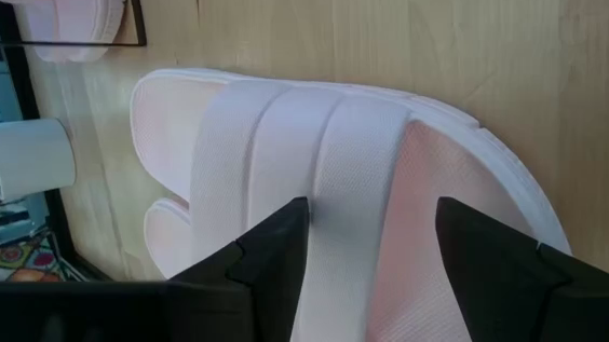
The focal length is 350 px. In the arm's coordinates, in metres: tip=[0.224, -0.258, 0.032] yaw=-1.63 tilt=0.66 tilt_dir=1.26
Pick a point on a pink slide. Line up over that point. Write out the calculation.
Pink slide: pixel (375, 185)
Going straight down, the gripper lands at: (363, 213)
Gap right in the picture: about 0.003 m
Gap up in the picture: about 0.010 m
Picture right, in the arm's axes = (cos(yaw), sin(yaw)) = (cos(-1.63), sin(-1.63)) = (-0.059, -0.998)
Picture up, in the arm's axes = (-sin(yaw), cos(yaw)) = (0.998, -0.059)
Move = gap right * picture right + gap up * picture up = 0.003 * (-0.059, -0.998) + 0.010 * (0.998, -0.059) = (0.010, -0.004) m
Target = tip + move = (0.224, -0.258) + (0.010, -0.004) = (0.234, -0.262) m
Length of the move = sqrt(0.010^2 + (-0.004)^2) = 0.011 m
Lined up to begin with (within 0.02 m)? 0.011 < 0.02, so yes
